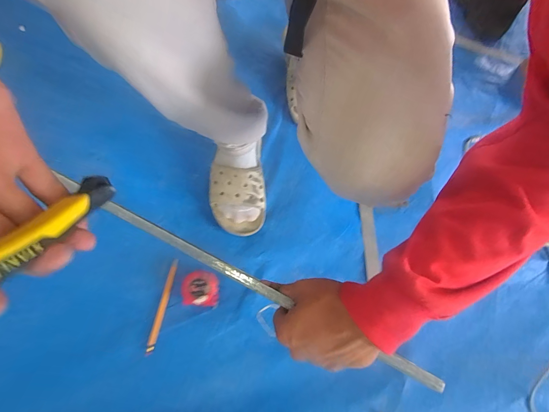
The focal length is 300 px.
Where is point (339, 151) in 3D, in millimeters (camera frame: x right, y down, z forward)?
(61, -51, 279)

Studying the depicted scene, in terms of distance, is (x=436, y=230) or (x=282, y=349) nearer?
(x=436, y=230)

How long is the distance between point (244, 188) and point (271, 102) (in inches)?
9.47

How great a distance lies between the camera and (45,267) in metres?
0.16

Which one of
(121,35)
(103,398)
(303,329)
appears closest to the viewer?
(121,35)

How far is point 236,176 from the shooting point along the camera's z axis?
1.914 ft

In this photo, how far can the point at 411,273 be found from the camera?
238mm

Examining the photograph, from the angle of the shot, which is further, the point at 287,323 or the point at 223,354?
the point at 223,354

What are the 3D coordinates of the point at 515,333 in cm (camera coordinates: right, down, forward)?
(45.2, 24.0, 56.4)

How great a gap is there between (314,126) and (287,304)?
18.8cm

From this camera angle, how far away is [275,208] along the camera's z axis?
0.63 meters

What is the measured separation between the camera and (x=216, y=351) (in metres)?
0.55

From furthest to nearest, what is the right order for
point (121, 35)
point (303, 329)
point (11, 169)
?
point (303, 329), point (121, 35), point (11, 169)

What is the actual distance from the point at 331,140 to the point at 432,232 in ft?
0.39

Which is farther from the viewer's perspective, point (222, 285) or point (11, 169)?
point (222, 285)

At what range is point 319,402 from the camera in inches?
20.09

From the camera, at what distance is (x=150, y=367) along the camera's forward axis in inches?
20.93

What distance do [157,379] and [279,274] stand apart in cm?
28.0

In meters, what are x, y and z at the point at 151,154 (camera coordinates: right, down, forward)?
(-0.271, -0.112, 0.663)

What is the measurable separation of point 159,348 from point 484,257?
1.744ft

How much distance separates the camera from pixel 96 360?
0.53 metres

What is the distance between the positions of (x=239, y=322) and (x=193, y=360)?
0.10m

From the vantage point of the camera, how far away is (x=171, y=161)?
669 mm
